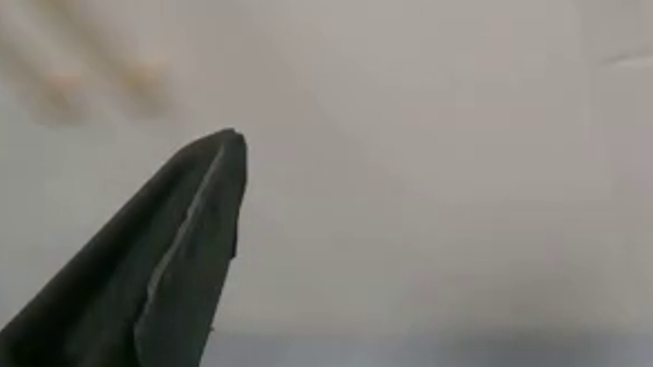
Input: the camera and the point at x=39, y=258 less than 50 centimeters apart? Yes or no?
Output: No.
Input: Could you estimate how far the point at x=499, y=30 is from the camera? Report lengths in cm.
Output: Around 48.1 centimeters.
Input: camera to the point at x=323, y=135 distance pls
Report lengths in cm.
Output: Roughly 62.1 centimeters from the viewpoint.
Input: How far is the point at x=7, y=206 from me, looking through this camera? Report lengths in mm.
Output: Looks like 845 millimeters.
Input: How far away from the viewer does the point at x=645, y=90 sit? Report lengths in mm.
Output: Close to 492 millimeters.
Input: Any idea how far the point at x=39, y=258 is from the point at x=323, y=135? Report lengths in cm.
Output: approx 47.6 centimeters
